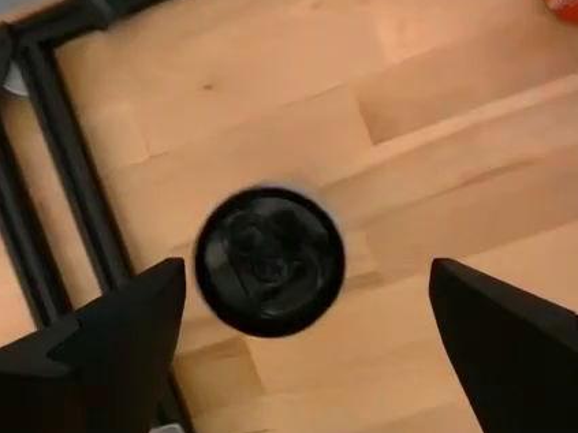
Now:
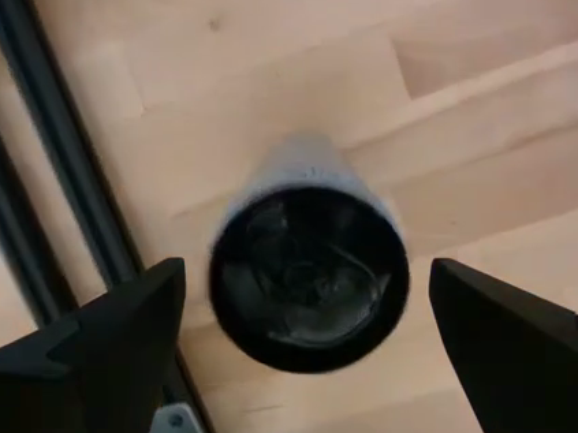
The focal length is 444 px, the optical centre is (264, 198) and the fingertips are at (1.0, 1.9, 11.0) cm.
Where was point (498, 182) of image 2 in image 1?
[453, 215]
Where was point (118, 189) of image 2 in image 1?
[123, 223]
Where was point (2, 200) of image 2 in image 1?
[22, 232]
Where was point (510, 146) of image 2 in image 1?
[462, 183]
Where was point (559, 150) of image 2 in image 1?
[504, 186]
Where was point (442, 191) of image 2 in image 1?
[405, 224]
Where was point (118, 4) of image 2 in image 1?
[131, 71]
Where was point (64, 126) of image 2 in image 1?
[81, 168]
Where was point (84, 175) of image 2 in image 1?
[95, 211]
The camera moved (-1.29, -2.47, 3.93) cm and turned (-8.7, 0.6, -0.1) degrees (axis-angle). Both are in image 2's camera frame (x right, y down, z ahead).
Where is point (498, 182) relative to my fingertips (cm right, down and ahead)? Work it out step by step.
Match in image 1: (453, 215)
Lens distortion: small
Without the rotation = (453, 215) rotated by (8.7, -0.6, 0.1) degrees = (449, 148)
Shift in x = 449 − 498 = -49 px
Pixels from centre = 449 − 264 = 185 px
Depth = (focal length × move right − pixels from centre × move ahead) ÷ shift = (444 × (-1.29) − 185 × 3.93) ÷ (-49) = (-572.76 − 727.05) ÷ (-49) = -1299.81 ÷ (-49) = 26.5 cm
Right of the camera = (x − centre x) × depth ÷ focal length = (498 − 264) × 26.5 ÷ 444 = 14.0 cm
Down from the camera = (y − centre y) × depth ÷ focal length = (182 − 198) × 26.5 ÷ 444 = -1.0 cm
Offset = (right, down, depth) − fingertips = (14.0, -1.0, 26.5) − (1.0, 1.9, 11.0) = (13.0, -2.9, 15.5) cm
Between the fingers? no
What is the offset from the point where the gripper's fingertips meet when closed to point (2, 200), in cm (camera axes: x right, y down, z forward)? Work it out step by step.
Match in image 1: (22, 232)
Lens distortion: small
Without the rotation = (22, 232) rotated by (8.7, -0.6, 0.1) degrees = (16, 164)
Shift in y = 164 − 200 = -36 px
Pixels from centre = 164 − 198 = -34 px
Depth = (focal length × move down − pixels from centre × move ahead) ÷ shift = (444 × (-2.47) − (-34) × 3.93) ÷ (-36) = (-1096.68 − (-133.62)) ÷ (-36) = -963.06 ÷ (-36) = 26.8 cm
Right of the camera ≈ -16.0 cm
Down from the camera ≈ 0.1 cm
Offset = (right, down, depth) − fingertips = (-16.0, 0.1, 26.8) − (1.0, 1.9, 11.0) = (-17.0, -1.8, 15.8) cm
Between the fingers? no
